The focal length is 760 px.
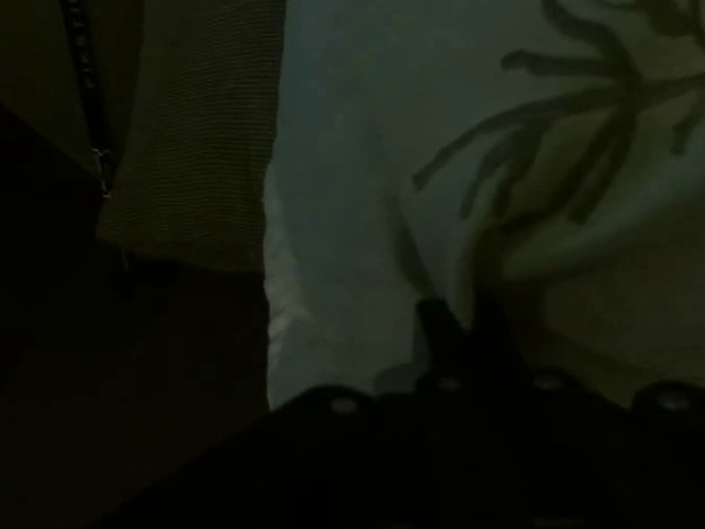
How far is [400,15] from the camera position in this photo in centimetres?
18.5

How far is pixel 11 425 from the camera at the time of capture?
47.19 inches

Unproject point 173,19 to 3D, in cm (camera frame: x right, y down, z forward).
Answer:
(-23.6, -32.2, 99.1)

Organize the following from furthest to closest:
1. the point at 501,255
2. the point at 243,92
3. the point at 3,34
1. the point at 3,34
2. the point at 243,92
3. the point at 501,255

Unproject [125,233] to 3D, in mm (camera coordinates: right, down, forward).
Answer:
(-295, -40, 978)

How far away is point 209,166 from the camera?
87.6 centimetres

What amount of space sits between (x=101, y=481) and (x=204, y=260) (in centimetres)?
41.3

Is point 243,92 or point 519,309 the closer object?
point 519,309

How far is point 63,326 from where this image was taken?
1.256m

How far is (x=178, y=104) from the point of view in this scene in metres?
0.932

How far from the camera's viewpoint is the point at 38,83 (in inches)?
44.57

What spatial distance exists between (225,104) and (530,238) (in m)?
0.750

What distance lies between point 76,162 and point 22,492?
0.532 meters

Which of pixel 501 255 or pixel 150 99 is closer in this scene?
pixel 501 255

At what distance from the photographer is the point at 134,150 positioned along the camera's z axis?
38.63 inches

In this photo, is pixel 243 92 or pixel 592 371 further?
pixel 243 92

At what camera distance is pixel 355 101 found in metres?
0.183

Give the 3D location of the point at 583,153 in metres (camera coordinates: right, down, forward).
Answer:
(0.049, -0.024, 0.165)

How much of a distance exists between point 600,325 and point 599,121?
0.144 ft

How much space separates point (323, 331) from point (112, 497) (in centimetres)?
104.7

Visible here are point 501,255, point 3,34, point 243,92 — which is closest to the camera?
point 501,255

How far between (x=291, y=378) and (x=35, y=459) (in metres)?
1.132

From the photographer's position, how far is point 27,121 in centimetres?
119.3
